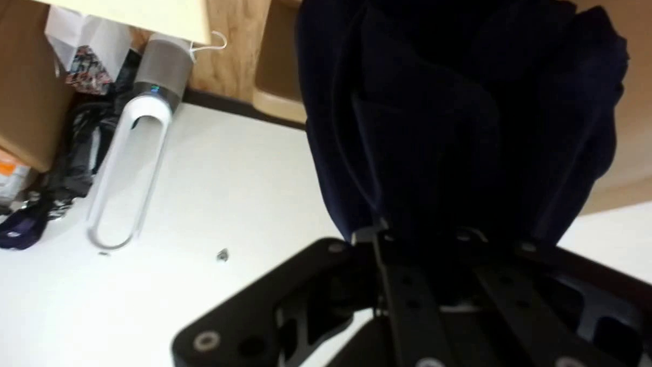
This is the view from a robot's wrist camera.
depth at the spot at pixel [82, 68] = 6.2 feet
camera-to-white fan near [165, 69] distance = 6.9 feet
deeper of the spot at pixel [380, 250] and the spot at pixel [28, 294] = The spot at pixel [28, 294]
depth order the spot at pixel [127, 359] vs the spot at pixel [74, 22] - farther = The spot at pixel [127, 359]
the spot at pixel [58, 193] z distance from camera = 7.1 feet
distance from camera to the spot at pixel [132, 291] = 7.1 feet
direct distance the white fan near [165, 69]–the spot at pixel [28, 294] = 4.6 feet
